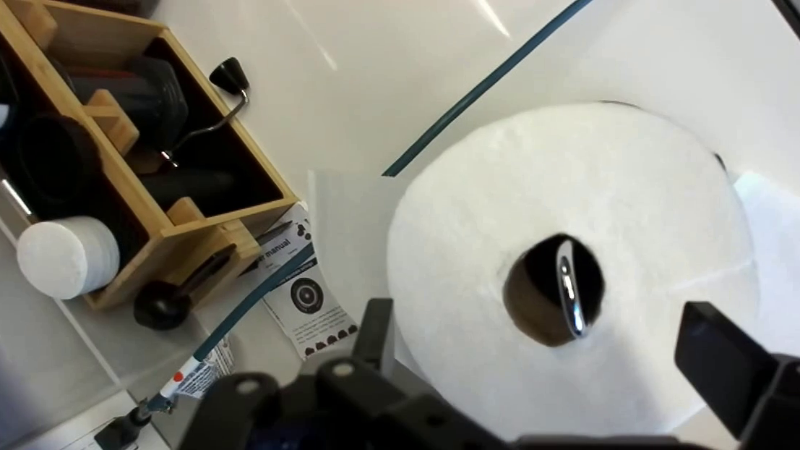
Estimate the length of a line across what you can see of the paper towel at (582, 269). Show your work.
Actual span ≈ 14.0 cm
Edge pixels: (388, 278), (752, 262)
Apparent span = √((752 − 388)² + (278 − 262)²) = 364 px
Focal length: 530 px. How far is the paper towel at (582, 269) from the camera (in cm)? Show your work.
Distance from the camera = focal length × actual span / apparent span = 530 × 14.0 / 364 = 20.4 cm
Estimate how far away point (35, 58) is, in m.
0.438
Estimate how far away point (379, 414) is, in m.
0.093
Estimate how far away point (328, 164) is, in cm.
59.4
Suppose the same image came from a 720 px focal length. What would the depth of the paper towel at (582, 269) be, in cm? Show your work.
Distance from the camera = focal length × actual span / apparent span = 720 × 14.0 / 364 = 27.7 cm
